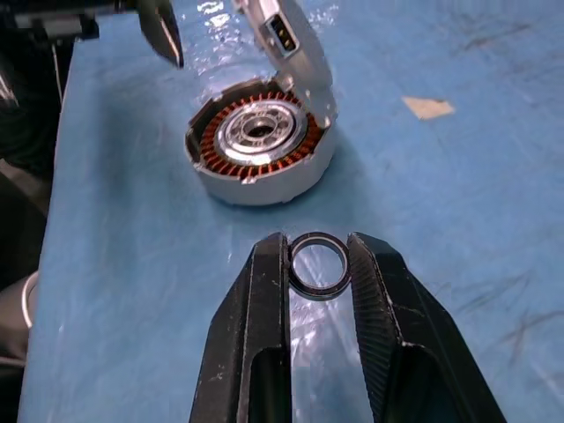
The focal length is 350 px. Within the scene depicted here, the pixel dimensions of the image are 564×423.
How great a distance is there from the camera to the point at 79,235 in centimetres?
22.3

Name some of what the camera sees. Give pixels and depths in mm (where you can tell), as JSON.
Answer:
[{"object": "motor housing", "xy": [221, 142], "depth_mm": 211}, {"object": "thin black ring", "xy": [319, 293]}, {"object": "lid", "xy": [292, 40], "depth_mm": 154}]

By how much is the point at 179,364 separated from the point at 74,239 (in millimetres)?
117

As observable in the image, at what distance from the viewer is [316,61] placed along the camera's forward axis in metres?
0.170

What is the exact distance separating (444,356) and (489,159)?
6.98 inches

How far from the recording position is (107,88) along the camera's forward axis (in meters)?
0.326

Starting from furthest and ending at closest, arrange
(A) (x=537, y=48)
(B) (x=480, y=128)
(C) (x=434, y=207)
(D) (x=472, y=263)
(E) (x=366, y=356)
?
(A) (x=537, y=48) > (B) (x=480, y=128) > (C) (x=434, y=207) > (D) (x=472, y=263) > (E) (x=366, y=356)

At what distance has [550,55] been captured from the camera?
240mm

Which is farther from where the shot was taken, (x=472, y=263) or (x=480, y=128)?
(x=480, y=128)

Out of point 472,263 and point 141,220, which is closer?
point 472,263

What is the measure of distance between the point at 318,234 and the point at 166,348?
108 millimetres

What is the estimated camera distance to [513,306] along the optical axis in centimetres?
15.2

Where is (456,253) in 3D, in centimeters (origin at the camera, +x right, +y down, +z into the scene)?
(8.8, 2.0, 17.0)

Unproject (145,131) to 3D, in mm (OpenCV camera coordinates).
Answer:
(-106, -64, 275)

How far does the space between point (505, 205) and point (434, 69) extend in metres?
0.127

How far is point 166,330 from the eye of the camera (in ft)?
0.570

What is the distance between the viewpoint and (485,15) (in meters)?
0.282

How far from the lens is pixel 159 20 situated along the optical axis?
0.180 meters
